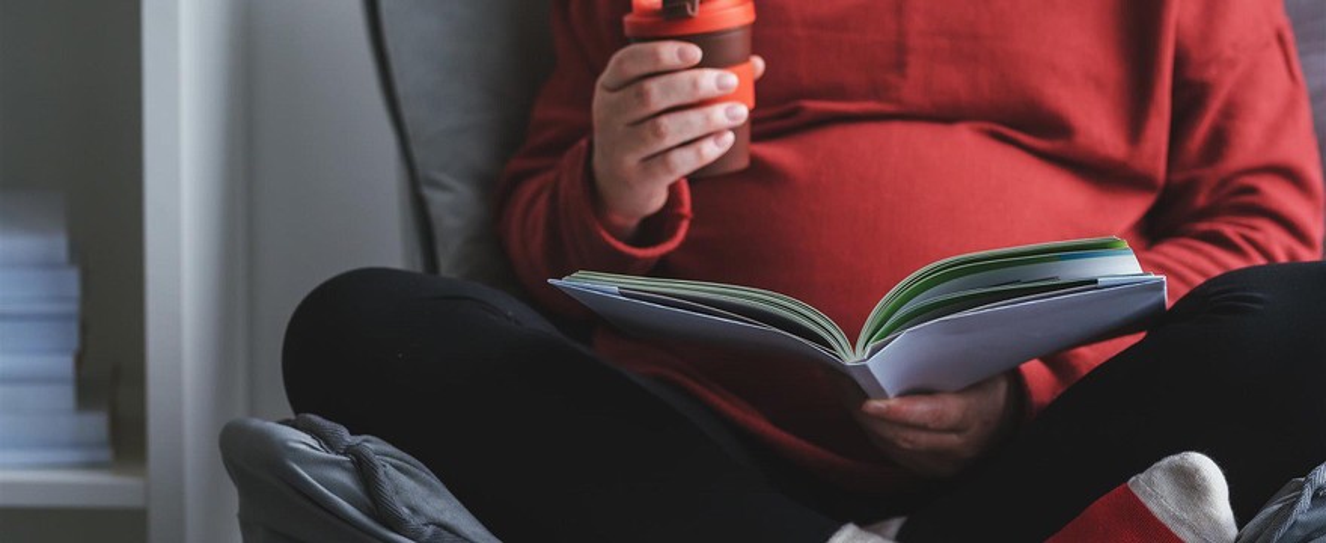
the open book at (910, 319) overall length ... 0.35 m
